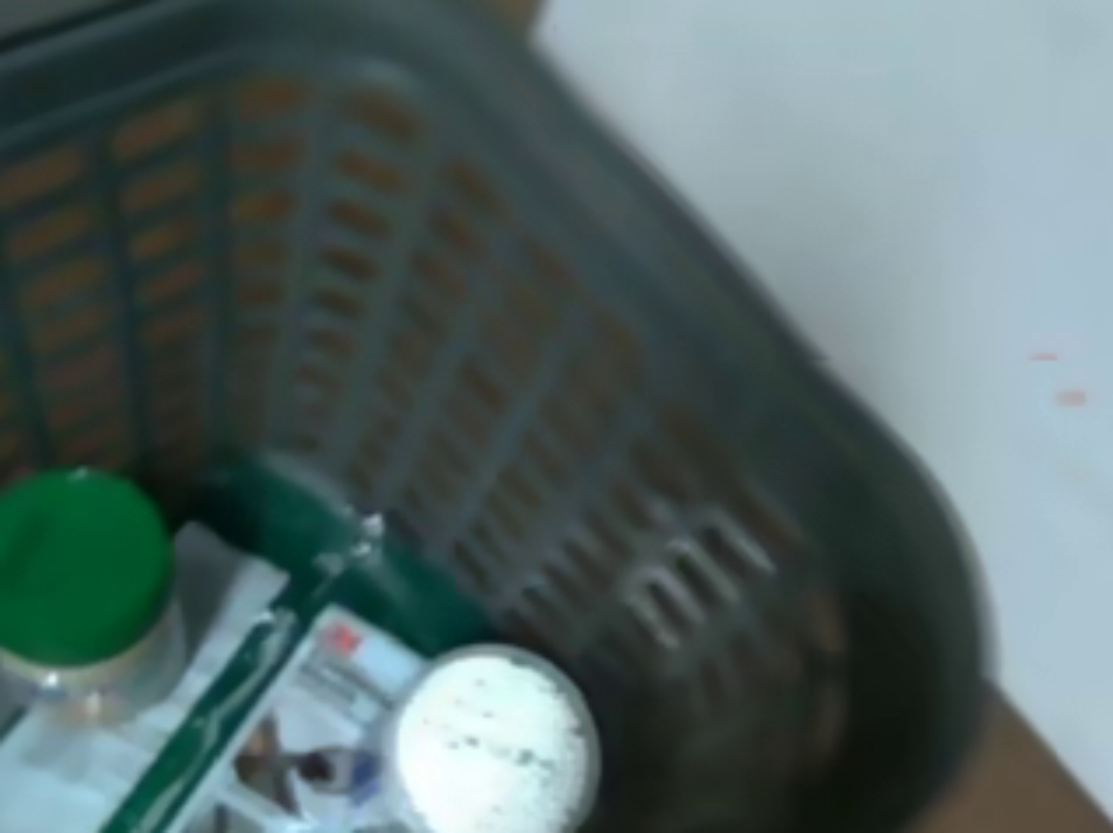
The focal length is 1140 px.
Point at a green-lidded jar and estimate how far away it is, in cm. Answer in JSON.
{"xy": [61, 544], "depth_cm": 38.8}
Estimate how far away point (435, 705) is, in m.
0.418
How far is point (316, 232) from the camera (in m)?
0.400
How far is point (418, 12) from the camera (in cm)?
32.9
